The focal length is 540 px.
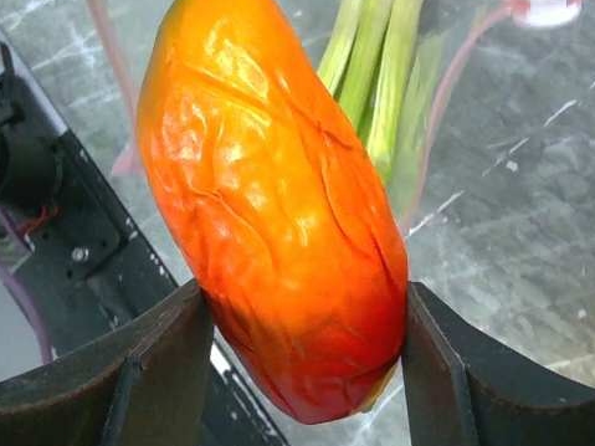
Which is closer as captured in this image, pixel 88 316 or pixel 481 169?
pixel 481 169

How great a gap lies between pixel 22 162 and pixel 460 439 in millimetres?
423

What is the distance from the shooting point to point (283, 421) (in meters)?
0.404

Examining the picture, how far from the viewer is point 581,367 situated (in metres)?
0.350

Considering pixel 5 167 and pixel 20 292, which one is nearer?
pixel 5 167

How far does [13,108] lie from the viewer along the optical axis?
0.480 m

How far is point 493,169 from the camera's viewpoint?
0.377m

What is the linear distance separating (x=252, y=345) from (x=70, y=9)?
0.467m

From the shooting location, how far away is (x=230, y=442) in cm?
41.2

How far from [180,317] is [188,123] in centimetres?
4.3

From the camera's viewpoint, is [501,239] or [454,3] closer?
[501,239]

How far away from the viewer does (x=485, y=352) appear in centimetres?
8.8

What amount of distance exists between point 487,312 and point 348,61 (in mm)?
196

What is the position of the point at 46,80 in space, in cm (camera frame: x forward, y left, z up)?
(49.3, 22.3, 12.7)

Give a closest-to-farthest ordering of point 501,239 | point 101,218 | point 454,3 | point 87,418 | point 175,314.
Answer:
point 87,418 < point 175,314 < point 501,239 < point 454,3 < point 101,218

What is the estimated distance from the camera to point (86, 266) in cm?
45.4

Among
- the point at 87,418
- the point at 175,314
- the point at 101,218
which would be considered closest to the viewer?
the point at 87,418

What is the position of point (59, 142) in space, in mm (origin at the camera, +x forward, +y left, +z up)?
(476, 205, 69)

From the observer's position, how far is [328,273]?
0.399ft

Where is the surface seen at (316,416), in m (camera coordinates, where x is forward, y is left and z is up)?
(0.137, -0.005, -0.049)

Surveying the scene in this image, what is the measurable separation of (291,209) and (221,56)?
0.037 m

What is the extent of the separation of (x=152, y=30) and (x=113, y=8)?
1.81 inches

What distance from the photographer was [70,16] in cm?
49.3
